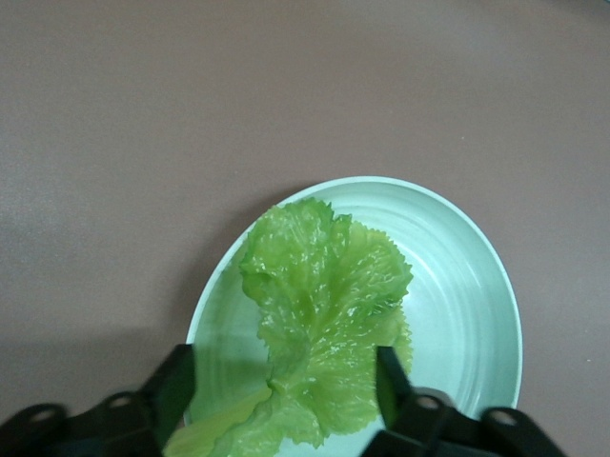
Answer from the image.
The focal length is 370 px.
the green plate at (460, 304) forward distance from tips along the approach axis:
67 millimeters
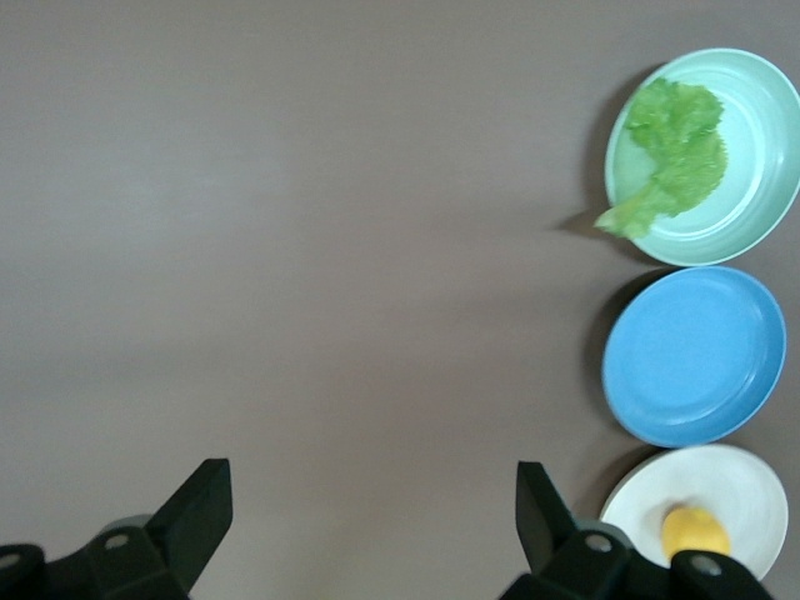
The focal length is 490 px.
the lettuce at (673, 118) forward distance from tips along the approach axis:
300 millimeters
